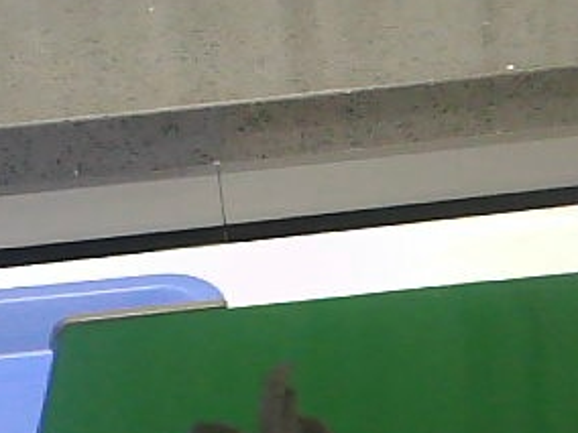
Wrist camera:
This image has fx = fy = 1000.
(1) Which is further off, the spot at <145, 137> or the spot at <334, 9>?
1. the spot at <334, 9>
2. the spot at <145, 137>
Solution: 1. the spot at <334, 9>
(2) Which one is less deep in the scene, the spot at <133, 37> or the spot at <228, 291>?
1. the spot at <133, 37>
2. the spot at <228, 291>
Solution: 2. the spot at <228, 291>
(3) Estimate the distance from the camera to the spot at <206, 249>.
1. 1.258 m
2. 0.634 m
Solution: 2. 0.634 m
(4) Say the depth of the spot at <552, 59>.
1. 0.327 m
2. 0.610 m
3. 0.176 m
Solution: 2. 0.610 m
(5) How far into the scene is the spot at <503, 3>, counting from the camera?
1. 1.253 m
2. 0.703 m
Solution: 2. 0.703 m
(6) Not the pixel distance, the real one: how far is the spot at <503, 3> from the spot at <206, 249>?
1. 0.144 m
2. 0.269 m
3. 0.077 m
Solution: 2. 0.269 m
